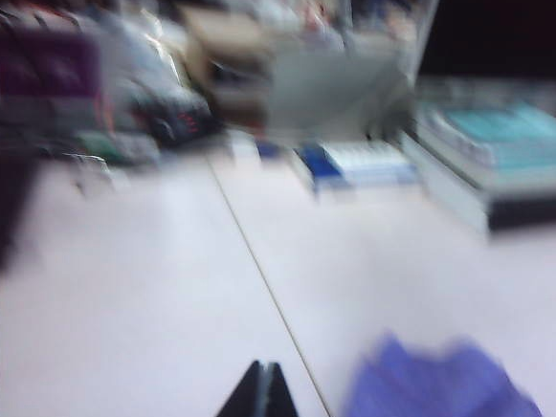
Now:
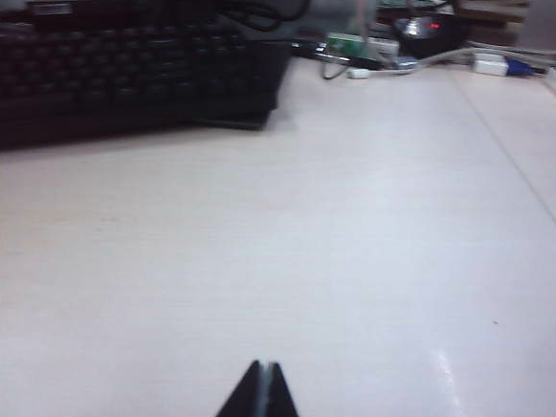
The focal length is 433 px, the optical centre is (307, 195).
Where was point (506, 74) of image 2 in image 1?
[255, 155]
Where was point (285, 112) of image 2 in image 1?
[28, 241]
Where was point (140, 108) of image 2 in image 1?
out of view
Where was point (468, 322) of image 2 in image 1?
out of view
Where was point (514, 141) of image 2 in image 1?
[257, 229]
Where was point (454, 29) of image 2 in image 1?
[205, 118]
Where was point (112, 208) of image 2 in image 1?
out of view
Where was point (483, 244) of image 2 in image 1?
[220, 351]
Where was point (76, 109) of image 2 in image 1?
out of view
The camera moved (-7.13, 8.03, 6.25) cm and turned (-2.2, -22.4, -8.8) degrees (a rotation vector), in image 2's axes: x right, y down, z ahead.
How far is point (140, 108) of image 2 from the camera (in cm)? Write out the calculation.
Match in image 1: out of view, so can't triangulate
Depth ≈ 36.3 cm
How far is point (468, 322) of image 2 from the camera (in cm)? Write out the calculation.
Match in image 1: out of view, so can't triangulate
Depth ≈ 25.6 cm
